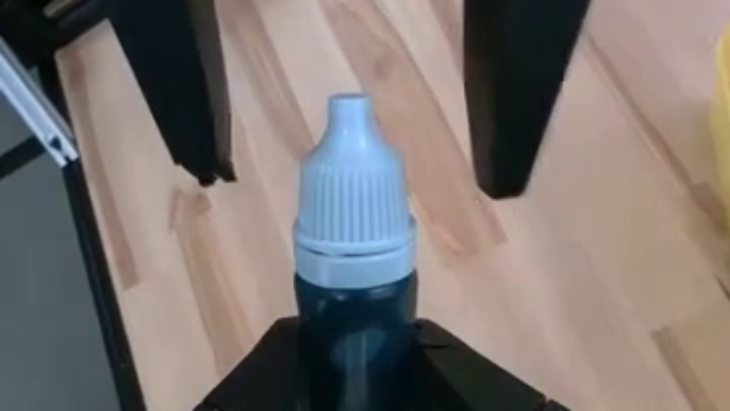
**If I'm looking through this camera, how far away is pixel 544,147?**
about 41.0cm

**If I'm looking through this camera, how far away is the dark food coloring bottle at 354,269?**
about 8.6cm

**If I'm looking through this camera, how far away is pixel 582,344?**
about 37.3cm

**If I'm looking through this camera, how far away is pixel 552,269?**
about 38.9cm

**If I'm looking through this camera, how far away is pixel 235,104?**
about 48.7cm

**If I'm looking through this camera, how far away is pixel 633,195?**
about 38.8cm

